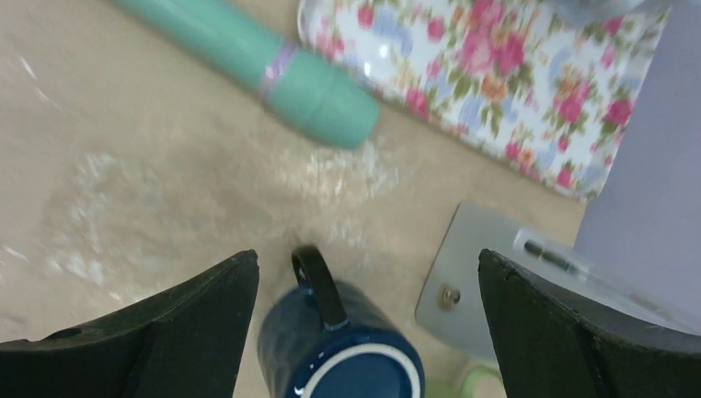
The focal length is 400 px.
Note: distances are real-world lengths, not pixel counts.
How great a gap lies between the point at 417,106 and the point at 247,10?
12.8cm

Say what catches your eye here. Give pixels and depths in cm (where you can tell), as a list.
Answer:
- floral tray [488, 65]: 30.6 cm
- mug [341, 364]: 20.4 cm
- metal bracket [471, 277]
- teal cylinder [250, 52]: 22.0 cm

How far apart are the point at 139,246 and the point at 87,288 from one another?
0.04 metres

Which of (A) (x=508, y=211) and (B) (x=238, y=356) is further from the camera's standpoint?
(A) (x=508, y=211)

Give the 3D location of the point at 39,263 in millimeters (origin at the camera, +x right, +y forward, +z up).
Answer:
(-174, 230, -36)

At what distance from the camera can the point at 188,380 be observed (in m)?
0.09

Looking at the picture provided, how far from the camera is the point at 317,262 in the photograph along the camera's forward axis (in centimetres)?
22.9

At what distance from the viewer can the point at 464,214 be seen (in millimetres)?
310

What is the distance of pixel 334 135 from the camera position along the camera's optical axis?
241mm

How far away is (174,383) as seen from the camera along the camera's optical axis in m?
0.09

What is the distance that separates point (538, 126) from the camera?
1.080 feet

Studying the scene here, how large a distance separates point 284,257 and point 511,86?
221 millimetres

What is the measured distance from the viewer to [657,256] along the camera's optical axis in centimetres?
32.5

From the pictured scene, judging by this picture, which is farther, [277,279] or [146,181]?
[277,279]

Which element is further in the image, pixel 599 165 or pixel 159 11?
pixel 599 165

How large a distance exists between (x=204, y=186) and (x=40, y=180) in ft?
0.28

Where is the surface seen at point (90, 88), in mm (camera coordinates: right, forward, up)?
(-144, 229, 61)

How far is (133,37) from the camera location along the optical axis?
0.763ft
